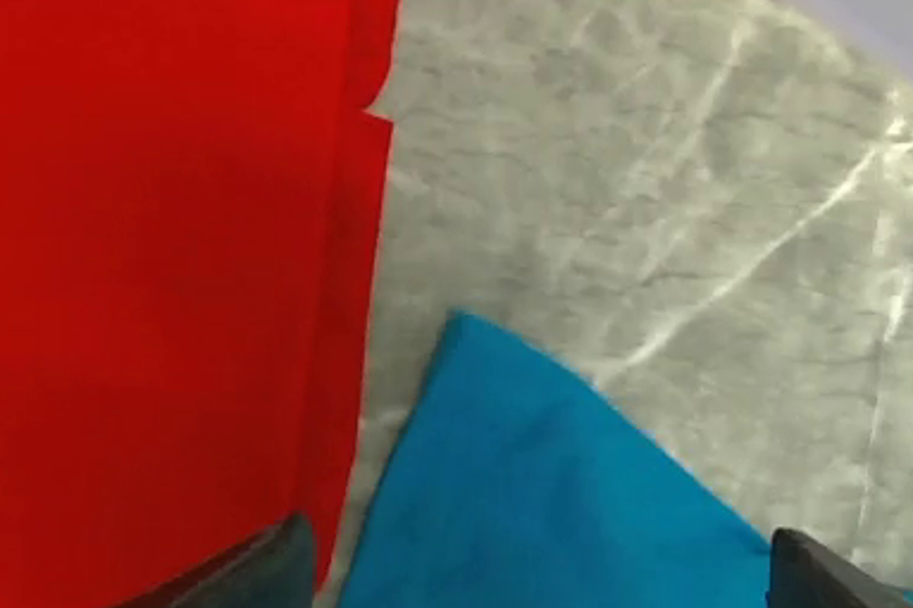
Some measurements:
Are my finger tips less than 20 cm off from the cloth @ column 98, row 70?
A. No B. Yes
B
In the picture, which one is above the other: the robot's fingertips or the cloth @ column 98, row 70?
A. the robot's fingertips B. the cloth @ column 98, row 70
B
